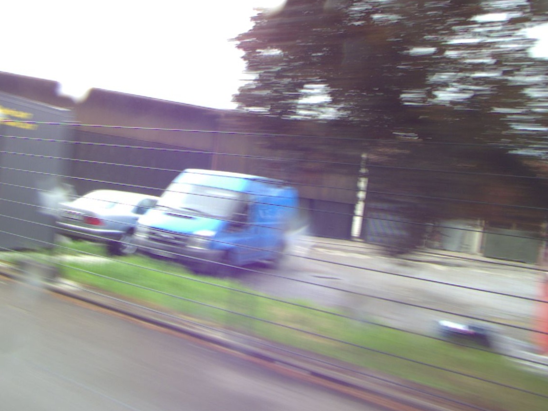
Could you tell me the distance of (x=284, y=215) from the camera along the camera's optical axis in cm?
1257

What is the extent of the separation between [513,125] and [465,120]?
0.87 meters

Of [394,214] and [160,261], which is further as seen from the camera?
[160,261]

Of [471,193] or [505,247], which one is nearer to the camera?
[471,193]

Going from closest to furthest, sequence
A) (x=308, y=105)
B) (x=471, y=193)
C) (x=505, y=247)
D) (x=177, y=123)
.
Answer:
(x=471, y=193) → (x=308, y=105) → (x=177, y=123) → (x=505, y=247)

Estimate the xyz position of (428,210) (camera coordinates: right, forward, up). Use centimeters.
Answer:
(133, 442, -4)

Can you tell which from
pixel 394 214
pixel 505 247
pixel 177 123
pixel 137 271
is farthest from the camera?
pixel 505 247

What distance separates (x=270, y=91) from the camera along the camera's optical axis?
557 centimetres

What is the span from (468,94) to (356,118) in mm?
1032

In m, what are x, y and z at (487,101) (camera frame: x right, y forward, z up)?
(1.92, 4.68, 0.92)

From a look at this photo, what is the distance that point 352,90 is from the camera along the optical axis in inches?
167

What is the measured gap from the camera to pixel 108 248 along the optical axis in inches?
458

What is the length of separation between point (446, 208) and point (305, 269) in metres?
9.53

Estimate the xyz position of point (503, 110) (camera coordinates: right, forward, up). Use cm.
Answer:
(242, 551, 99)

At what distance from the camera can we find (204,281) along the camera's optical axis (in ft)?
26.7

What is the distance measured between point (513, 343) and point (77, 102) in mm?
21455

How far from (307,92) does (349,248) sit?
1971 cm

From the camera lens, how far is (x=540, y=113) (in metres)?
5.42

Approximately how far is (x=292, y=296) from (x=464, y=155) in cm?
573

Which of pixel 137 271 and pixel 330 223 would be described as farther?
pixel 330 223

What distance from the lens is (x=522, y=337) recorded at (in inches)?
367

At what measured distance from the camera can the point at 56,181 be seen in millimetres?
8453

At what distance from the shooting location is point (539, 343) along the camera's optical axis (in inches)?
355
